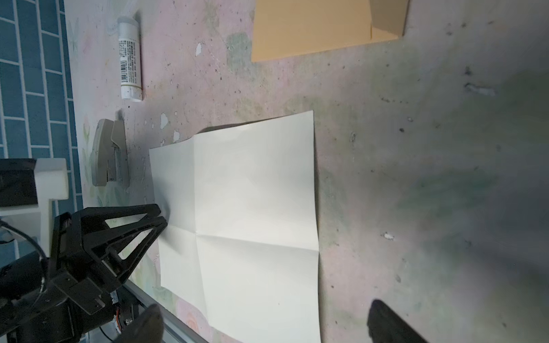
Please tell me the depth of pixel column 246, row 280 as seen from the camera. Use cm.

20.9 cm

pixel column 328, row 187 further from lens than pixel column 521, row 12
True or false?

True

Which is at a greater distance from the camera, pixel column 298, row 302 or pixel column 484, row 98?

Pixel column 298, row 302

What depth does the camera see pixel column 510, row 33 at, in cm?

10.6 cm

Pixel column 507, row 232 is how far from the camera, in cm?

10.7 cm

Tell me how far it is between pixel column 507, row 232 and pixel column 521, row 12. Use cm.

8.7 cm

